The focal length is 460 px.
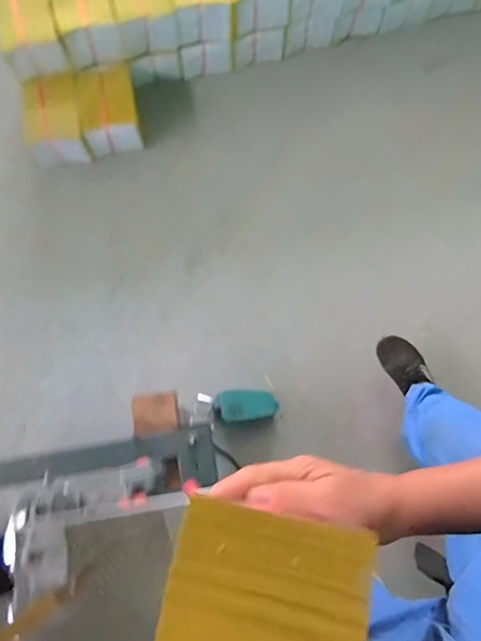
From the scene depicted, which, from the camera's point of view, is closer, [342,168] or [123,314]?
[123,314]

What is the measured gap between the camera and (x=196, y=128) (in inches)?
57.01

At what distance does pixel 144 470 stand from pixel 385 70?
1.482 metres

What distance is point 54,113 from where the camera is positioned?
134.2 cm

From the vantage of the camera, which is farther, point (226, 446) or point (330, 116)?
point (330, 116)

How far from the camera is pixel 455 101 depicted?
1632 mm

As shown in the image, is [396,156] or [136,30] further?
[396,156]

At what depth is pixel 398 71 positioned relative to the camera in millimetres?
1562

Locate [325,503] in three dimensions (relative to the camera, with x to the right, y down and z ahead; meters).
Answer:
(0.062, 0.135, 0.337)

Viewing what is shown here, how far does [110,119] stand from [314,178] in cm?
66.6

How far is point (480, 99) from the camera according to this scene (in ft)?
5.328

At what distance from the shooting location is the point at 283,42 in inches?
55.72

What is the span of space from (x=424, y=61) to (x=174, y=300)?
3.705ft

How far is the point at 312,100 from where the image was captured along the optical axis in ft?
5.049

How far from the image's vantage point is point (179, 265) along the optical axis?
1.389 m

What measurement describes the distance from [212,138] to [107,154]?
1.078 feet

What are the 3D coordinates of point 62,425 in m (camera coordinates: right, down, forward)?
(-0.476, 0.282, 1.230)

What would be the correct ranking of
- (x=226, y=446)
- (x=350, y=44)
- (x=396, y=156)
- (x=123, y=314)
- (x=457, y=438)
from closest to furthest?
(x=457, y=438) → (x=226, y=446) → (x=123, y=314) → (x=350, y=44) → (x=396, y=156)

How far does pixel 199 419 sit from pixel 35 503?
0.560 metres

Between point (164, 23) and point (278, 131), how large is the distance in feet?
1.485

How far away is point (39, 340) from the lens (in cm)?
124.5

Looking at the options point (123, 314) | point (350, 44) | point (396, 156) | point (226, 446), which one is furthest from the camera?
point (396, 156)

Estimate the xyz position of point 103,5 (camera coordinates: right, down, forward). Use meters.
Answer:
(-0.364, -0.837, 1.263)
